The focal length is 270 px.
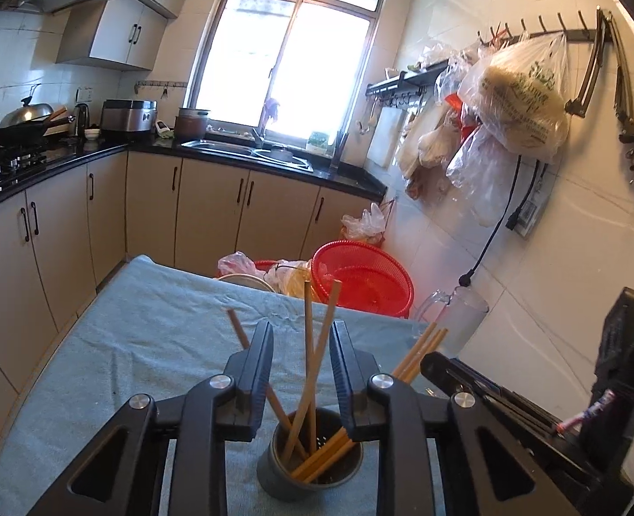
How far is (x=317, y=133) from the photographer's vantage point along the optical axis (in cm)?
172.8

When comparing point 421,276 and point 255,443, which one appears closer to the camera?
point 255,443

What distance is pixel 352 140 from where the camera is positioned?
169.5cm

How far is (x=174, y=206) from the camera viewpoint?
4.321ft

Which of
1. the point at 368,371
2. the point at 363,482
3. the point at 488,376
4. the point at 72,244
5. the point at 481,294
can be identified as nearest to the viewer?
the point at 368,371

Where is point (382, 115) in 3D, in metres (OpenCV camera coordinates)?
(0.415, -0.880, 1.489)

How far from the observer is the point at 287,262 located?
2.947ft

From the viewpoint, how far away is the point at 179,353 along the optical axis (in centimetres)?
32.7

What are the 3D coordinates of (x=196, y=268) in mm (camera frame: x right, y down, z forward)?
(-720, 63, 1512)

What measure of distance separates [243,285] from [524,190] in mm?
849

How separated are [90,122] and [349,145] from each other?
1.818m

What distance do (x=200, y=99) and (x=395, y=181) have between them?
1.459 m

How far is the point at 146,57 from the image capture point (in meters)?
1.175

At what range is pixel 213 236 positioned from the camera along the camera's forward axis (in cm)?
142.5

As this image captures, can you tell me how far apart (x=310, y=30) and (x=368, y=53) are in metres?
0.439

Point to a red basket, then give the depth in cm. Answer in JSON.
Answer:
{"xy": [361, 278], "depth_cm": 95.7}

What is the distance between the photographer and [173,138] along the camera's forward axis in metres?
1.404

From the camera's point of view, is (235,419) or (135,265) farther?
(135,265)

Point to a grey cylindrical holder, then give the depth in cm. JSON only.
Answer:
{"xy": [275, 473], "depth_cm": 17.7}
